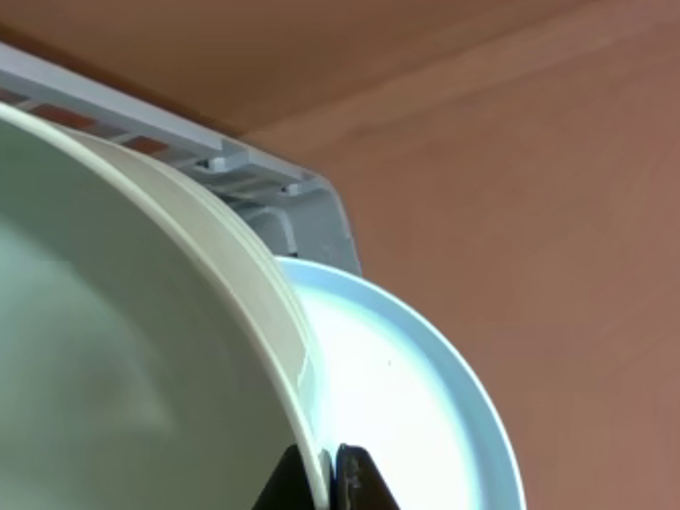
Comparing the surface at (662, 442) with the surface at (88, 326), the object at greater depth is the surface at (662, 442).
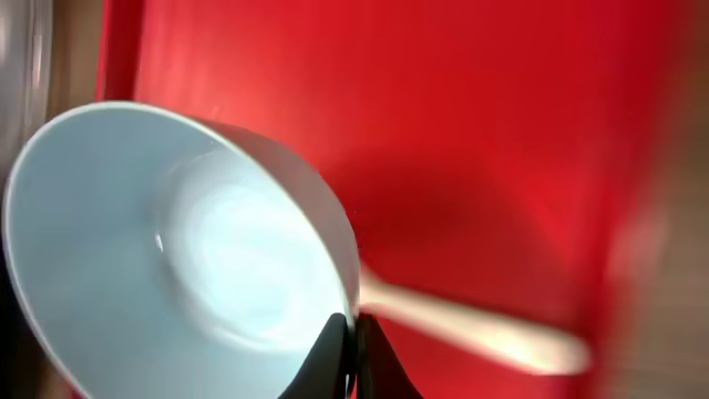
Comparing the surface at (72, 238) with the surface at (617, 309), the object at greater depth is the surface at (617, 309).
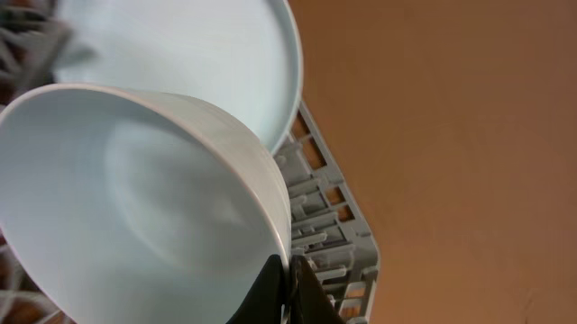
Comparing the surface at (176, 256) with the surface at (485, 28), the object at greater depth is the surface at (485, 28).
